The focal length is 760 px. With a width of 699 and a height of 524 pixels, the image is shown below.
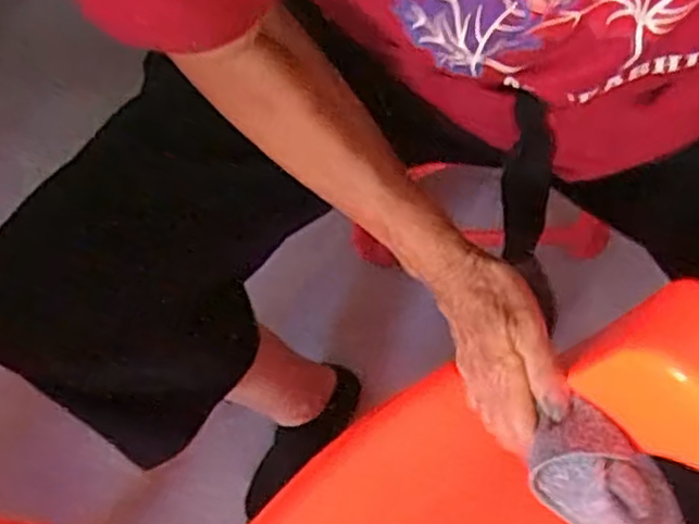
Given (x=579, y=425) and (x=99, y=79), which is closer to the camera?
(x=579, y=425)

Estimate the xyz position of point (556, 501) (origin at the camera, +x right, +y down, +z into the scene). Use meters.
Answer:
(0.116, 0.135, 0.412)

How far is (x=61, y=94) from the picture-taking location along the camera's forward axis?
1.20 meters

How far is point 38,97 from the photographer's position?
1161 mm

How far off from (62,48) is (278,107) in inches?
35.68

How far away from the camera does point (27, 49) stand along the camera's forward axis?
3.759ft

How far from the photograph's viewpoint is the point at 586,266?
848mm

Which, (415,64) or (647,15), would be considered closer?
(647,15)

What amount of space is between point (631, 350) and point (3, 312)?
0.38m

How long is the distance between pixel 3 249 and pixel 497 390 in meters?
0.31

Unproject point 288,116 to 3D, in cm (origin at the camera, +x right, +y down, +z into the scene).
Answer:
(-3.2, -7.7, 41.9)

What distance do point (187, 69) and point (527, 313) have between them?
0.742 feet

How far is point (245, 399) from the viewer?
2.229 feet

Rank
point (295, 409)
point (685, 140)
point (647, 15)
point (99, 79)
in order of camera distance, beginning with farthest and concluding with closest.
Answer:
point (99, 79) → point (295, 409) → point (685, 140) → point (647, 15)

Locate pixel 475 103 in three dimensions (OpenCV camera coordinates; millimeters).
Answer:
(76, -94, 455)

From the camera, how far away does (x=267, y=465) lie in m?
0.79

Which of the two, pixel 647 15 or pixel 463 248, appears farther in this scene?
pixel 463 248

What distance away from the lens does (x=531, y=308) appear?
42.9 cm

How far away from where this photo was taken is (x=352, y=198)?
0.43 metres

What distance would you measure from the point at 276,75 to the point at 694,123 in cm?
25.8

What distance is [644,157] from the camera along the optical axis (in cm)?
47.6

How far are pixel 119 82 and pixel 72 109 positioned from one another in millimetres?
103

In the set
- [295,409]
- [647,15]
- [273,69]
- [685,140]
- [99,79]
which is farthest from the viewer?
[99,79]
